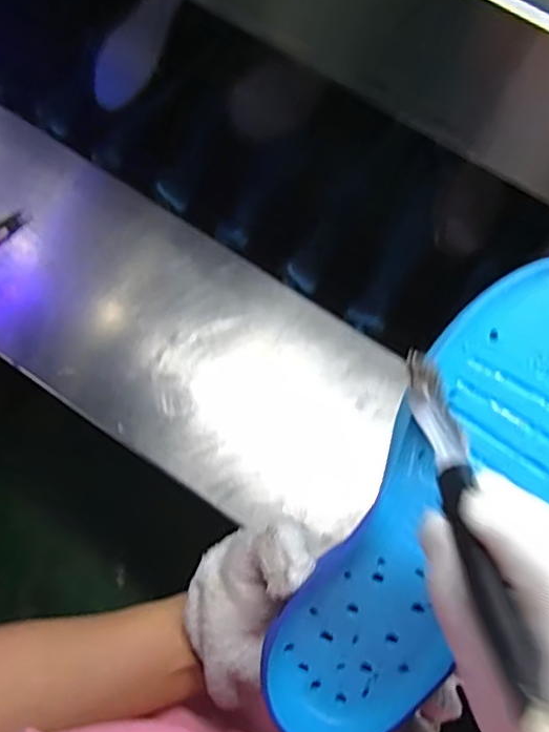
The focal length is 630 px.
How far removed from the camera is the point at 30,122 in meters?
0.79

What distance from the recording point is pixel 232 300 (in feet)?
2.22

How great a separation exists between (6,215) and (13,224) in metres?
0.01

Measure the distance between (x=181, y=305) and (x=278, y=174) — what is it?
0.20 metres

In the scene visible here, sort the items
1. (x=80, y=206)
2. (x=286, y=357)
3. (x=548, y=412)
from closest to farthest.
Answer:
(x=548, y=412) < (x=286, y=357) < (x=80, y=206)

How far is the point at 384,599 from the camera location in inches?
11.76

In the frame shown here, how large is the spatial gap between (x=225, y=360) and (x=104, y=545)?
0.92m

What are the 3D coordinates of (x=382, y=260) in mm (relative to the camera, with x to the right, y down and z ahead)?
(125, -120, 730)

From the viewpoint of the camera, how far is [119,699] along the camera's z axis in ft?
1.12

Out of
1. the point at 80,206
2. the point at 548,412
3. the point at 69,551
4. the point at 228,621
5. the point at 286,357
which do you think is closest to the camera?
the point at 548,412

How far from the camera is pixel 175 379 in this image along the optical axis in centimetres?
65.6

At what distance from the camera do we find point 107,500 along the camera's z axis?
56.43 inches

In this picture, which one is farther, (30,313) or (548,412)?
(30,313)

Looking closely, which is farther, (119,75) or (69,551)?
(69,551)

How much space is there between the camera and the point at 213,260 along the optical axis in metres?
0.69

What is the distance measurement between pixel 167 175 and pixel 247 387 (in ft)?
0.95

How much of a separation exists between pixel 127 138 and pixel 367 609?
2.195ft

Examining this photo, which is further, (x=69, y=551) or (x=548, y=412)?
(x=69, y=551)

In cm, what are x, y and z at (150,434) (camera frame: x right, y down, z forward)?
(-12.6, 7.0, 64.0)

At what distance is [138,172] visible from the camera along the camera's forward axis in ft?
2.56

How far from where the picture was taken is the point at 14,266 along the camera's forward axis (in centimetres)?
70.2

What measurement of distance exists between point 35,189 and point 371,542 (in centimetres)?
60.4

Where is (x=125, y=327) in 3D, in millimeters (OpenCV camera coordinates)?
(-159, -41, 679)
